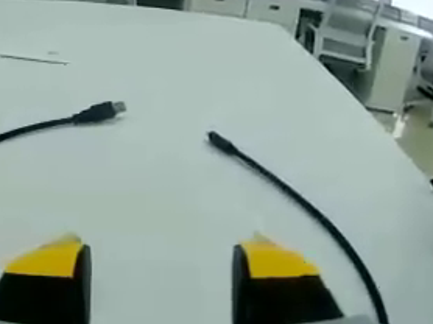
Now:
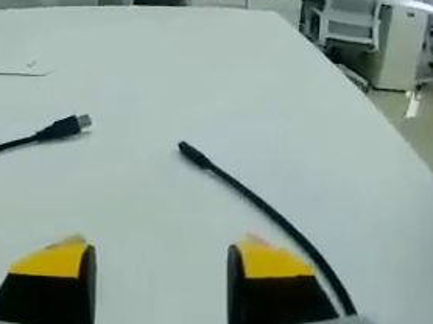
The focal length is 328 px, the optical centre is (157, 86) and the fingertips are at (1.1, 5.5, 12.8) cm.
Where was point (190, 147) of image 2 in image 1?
[220, 137]
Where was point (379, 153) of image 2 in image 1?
[379, 158]
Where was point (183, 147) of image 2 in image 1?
[212, 136]
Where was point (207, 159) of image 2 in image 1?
[236, 149]
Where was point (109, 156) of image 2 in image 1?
[138, 144]
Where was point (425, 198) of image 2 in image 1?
[418, 199]
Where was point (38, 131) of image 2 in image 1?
[74, 113]
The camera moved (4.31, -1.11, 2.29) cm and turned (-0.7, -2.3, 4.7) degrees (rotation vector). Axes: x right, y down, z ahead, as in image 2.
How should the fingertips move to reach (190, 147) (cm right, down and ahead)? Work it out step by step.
Match in image 1: (220, 137)
Lens distortion: small
With the camera's turn undone = (220, 137) rotated by (0.7, 2.3, -4.7) degrees = (237, 127)
Disparity in x = 237 − 190 = 47 px
Pixels from centre = 237 − 157 = 80 px
Depth = (focal length × move right − pixels from centre × move ahead) / disparity = (328 × 4.31 − 80 × 2.29) / 47 = (1413.68 − 183.2) / 47 = 1230.48 / 47 = 26.2 cm
Right of the camera = (x − centre x) × depth / focal length = (190 − 157) × 26.2 / 328 = 2.6 cm
Down from the camera = (y − centre y) × depth / focal length = (147 − 86) × 26.2 / 328 = 4.9 cm
Offset = (right, down, depth) − fingertips = (2.6, 4.9, 26.2) − (1.1, 5.5, 12.8) = (1.5, -0.6, 13.4) cm
Would the fingertips close on that exact spot? no
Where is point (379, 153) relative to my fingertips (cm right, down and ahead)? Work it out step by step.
Match in image 1: (379, 158)
Lens distortion: too large to triangulate
Estimated depth ≈ 25.9 cm
Right of the camera ≈ 21.4 cm
Down from the camera ≈ 6.5 cm
Offset = (right, down, depth) − fingertips = (21.4, 6.5, 25.9) − (1.1, 5.5, 12.8) = (20.3, 1.0, 13.1) cm
Would the fingertips close on that exact spot? no
